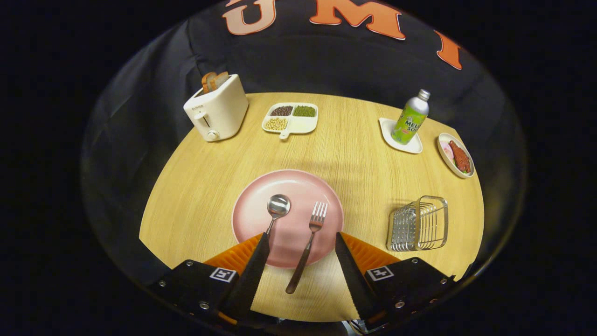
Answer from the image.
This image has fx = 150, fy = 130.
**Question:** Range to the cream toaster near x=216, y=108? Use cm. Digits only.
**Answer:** 30.0

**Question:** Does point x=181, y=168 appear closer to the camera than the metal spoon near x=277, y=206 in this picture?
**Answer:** nope

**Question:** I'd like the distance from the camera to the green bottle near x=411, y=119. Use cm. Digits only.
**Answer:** 27.9

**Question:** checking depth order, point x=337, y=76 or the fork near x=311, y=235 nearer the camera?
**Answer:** fork near x=311, y=235

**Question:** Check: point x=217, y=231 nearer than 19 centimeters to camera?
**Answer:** nope

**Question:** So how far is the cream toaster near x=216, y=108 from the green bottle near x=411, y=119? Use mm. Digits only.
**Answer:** 475

